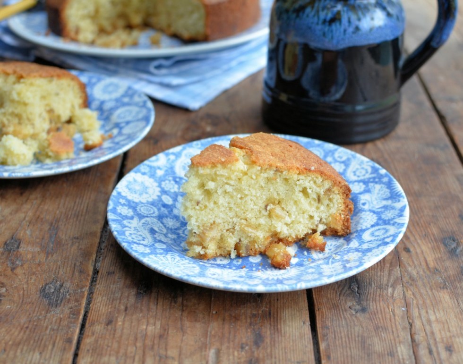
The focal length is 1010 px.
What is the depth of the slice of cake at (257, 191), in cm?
55.1
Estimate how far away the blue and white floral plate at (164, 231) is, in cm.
55.4
